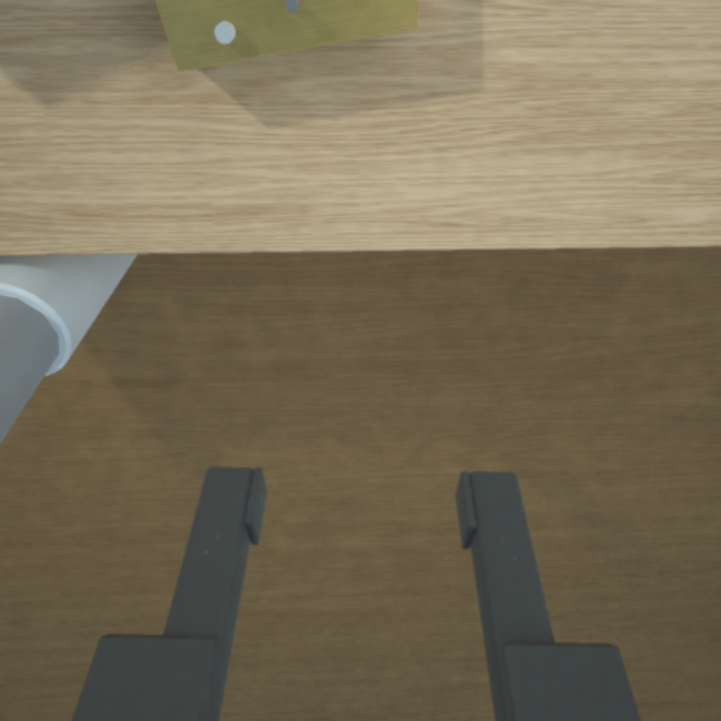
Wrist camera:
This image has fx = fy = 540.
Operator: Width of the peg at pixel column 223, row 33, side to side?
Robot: about 0.4 inches
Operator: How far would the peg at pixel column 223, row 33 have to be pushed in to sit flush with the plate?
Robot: about 0.3 inches
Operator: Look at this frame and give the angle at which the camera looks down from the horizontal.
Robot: about 53°
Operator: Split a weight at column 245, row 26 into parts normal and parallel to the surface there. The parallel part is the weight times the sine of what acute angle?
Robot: about 0°
